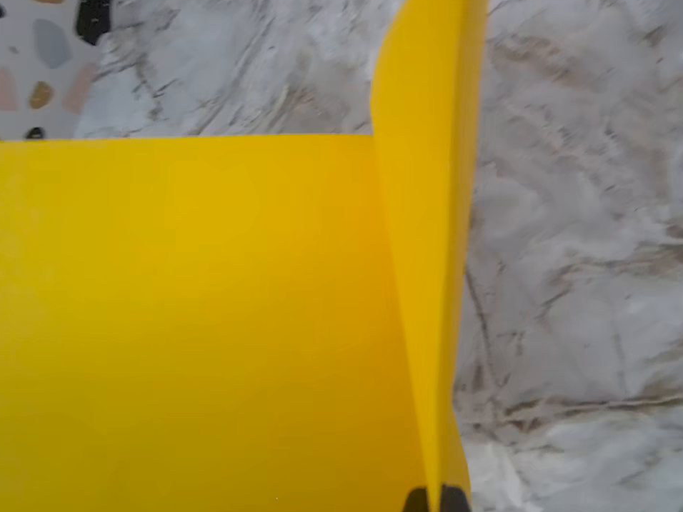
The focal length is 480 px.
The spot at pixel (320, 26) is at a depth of 352 millimeters.
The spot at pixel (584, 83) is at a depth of 246 millimeters.
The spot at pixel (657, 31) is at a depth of 234 millimeters.
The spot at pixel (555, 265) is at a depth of 224 millimeters.
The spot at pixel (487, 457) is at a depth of 214 millimeters.
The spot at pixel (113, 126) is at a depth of 419 millimeters.
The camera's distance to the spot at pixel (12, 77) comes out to 471 millimeters.
